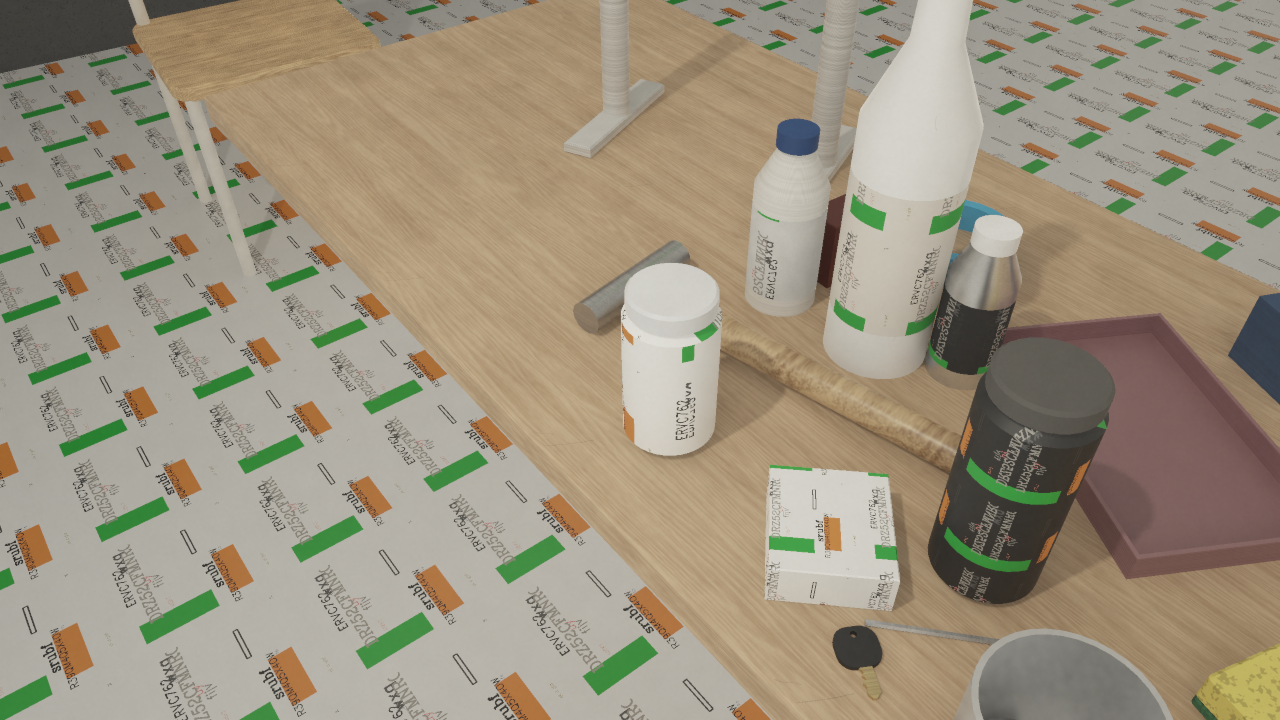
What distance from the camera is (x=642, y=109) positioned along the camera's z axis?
1000 millimetres

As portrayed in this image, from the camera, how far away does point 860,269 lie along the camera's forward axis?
2.107 feet

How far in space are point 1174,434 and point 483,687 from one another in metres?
1.068

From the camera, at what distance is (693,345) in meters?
0.568

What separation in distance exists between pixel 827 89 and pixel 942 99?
0.969 feet

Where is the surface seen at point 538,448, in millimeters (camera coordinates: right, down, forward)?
(-69, 60, 647)

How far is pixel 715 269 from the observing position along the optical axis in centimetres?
79.4

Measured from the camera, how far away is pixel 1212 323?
73.8 cm

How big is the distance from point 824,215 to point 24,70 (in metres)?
3.224

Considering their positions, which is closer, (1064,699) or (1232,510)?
(1064,699)

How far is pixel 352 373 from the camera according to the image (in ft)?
6.371

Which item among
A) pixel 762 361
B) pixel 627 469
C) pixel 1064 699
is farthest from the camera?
pixel 762 361

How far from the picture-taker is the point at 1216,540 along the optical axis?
0.578m

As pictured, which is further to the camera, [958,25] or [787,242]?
[787,242]

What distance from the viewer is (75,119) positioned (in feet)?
9.098

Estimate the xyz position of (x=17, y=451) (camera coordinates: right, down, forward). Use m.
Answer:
(-1.162, 0.171, 1.783)

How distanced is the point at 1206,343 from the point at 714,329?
0.408 metres
